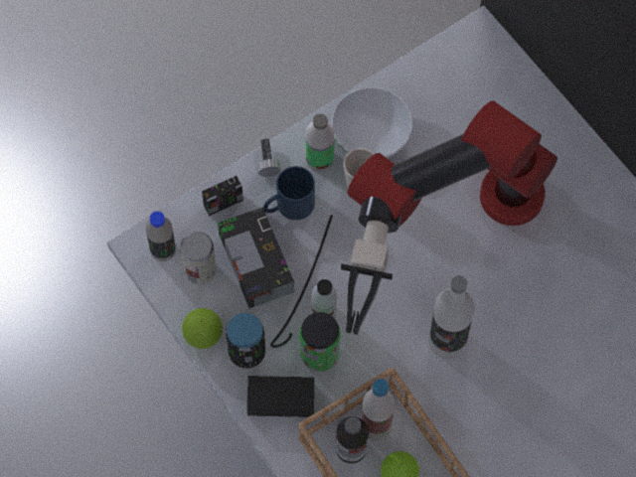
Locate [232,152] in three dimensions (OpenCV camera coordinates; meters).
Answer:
(-0.218, -0.218, 4.444)

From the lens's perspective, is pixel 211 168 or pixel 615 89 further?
pixel 211 168

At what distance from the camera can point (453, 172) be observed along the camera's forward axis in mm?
3239

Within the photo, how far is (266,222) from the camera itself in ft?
11.652

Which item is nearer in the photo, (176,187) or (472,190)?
(472,190)

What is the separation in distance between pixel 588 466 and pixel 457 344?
1.138ft

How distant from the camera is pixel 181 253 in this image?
11.375ft

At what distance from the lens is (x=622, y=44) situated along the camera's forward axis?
3377 millimetres

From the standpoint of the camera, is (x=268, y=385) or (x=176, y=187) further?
(x=176, y=187)

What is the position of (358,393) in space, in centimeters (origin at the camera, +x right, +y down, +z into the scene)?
(7.8, 29.8, 337.7)

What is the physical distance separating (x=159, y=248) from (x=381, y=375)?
0.521m

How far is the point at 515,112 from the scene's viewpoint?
3.724 m

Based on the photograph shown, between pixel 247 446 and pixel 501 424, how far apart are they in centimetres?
87.3

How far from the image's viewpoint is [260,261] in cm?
351.5

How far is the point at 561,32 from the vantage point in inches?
140.76

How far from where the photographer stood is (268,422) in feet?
11.277

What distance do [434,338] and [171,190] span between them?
1.179 m
